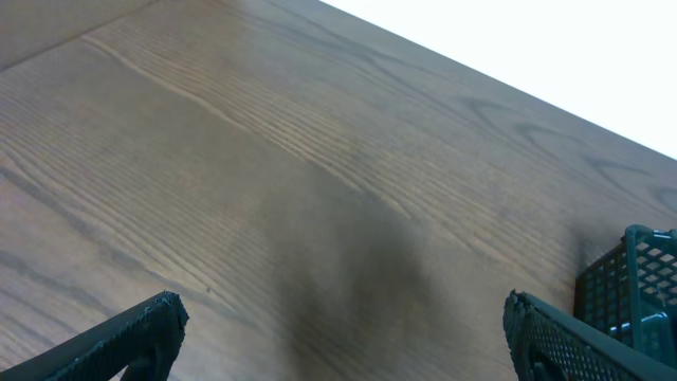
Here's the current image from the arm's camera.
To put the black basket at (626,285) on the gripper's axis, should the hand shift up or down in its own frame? down
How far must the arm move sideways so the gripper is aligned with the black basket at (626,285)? right by 25.2 centimeters
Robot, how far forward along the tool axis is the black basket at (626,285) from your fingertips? 16.3 centimeters
